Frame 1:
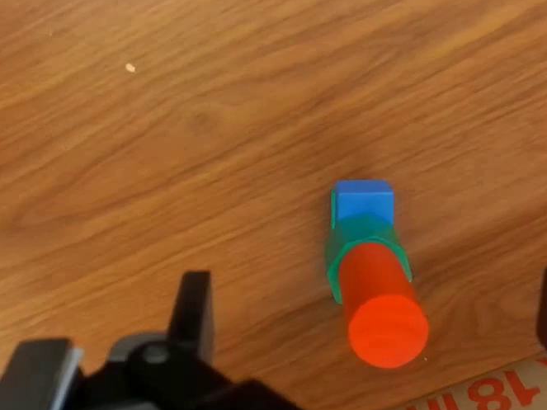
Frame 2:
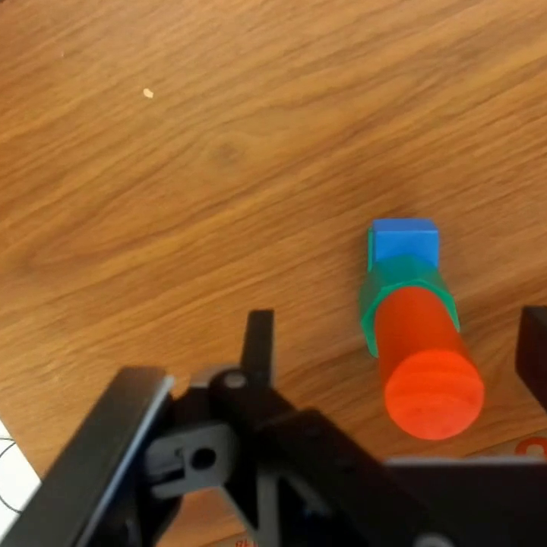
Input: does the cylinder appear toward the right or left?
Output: right
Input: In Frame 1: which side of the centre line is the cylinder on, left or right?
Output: right
